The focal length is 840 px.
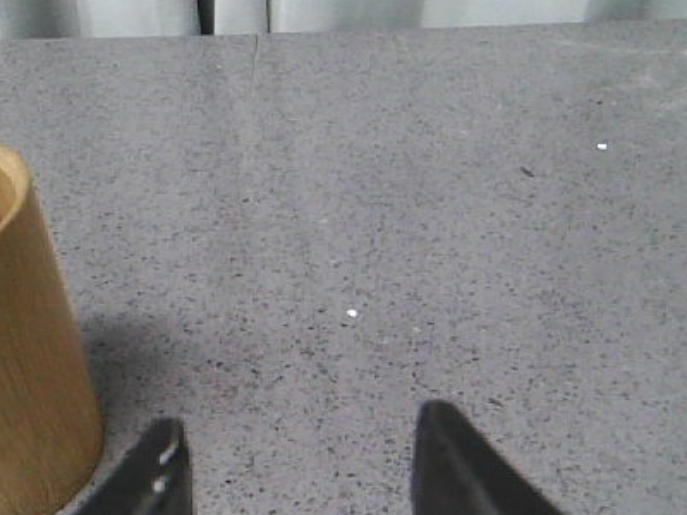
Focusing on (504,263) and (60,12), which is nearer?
(504,263)

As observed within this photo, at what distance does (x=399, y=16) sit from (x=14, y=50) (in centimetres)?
29.5

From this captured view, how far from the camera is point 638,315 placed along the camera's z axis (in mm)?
407

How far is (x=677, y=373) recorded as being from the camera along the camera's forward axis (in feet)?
1.24

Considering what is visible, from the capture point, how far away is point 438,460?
0.10 metres

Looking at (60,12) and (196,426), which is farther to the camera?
(60,12)

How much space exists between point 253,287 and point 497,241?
13.0 centimetres

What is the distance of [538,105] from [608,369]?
0.23 m

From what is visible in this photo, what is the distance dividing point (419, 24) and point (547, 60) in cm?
13.0

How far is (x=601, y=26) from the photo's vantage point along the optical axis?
63.3 cm

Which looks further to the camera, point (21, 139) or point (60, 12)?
point (60, 12)

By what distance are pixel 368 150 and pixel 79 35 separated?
0.29 meters

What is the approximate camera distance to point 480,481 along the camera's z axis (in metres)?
0.09

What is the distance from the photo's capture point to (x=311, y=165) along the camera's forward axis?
50.3 cm

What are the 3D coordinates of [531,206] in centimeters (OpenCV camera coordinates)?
(10.3, -2.8, 47.1)

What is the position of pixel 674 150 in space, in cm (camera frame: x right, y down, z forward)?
(19.4, -6.3, 51.1)

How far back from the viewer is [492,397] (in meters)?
0.37

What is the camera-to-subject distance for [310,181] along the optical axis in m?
0.49

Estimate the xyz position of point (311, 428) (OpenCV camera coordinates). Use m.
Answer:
(-0.013, 0.072, 0.356)

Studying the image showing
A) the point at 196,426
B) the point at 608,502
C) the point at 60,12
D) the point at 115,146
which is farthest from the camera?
the point at 60,12

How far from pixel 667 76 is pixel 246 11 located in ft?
0.98

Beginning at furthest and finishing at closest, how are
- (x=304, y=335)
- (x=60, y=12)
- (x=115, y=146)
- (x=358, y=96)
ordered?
(x=60, y=12) → (x=358, y=96) → (x=115, y=146) → (x=304, y=335)

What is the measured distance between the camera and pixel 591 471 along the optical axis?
1.119 feet
